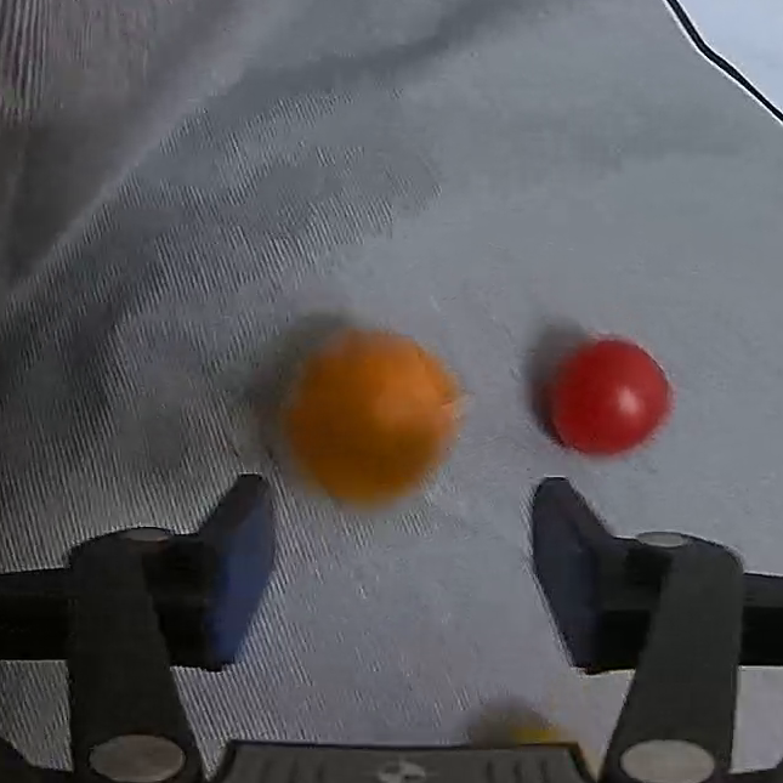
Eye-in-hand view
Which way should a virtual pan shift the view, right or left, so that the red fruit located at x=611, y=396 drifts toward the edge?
left
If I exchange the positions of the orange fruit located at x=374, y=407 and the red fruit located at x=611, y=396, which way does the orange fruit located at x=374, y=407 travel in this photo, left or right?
right
